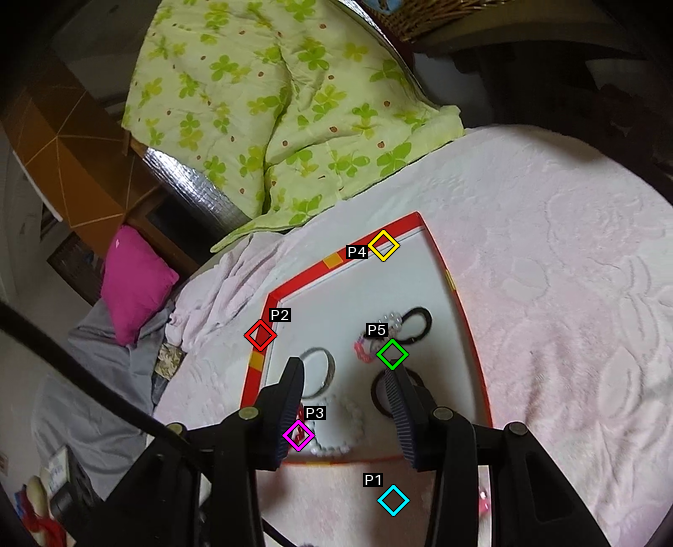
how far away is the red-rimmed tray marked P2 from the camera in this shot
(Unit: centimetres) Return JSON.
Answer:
{"answer_cm": 36.6}
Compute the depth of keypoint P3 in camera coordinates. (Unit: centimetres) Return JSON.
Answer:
{"answer_cm": 23.7}
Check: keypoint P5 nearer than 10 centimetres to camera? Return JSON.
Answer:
{"answer": false}
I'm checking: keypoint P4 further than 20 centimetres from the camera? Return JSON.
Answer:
{"answer": true}
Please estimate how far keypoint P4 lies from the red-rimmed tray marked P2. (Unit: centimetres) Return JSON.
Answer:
{"answer_cm": 21.9}
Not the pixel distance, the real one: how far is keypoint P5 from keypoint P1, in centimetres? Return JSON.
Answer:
{"answer_cm": 13.5}
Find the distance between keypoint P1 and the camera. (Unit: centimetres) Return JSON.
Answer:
{"answer_cm": 15.5}
